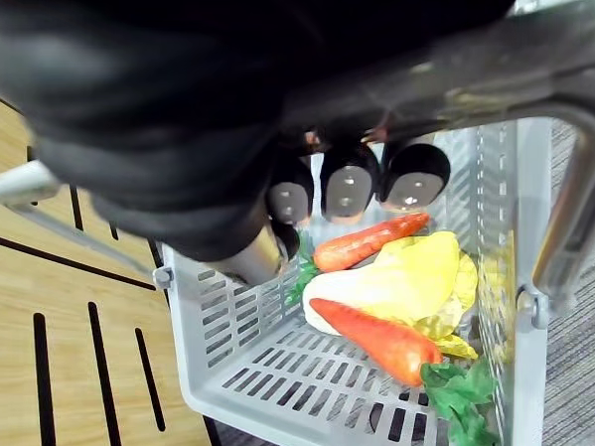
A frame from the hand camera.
pixel (515, 364) z-depth: 0.132 m
pixel (353, 416) camera distance: 0.234 m
pixel (297, 404)–pixel (353, 416) distance: 0.048 m
farther target (pixel (297, 404), pixel (182, 80)): pixel (297, 404)
3D distance between pixel (515, 364) and pixel (272, 344): 0.248 m
pixel (272, 344) camera range: 0.334 m
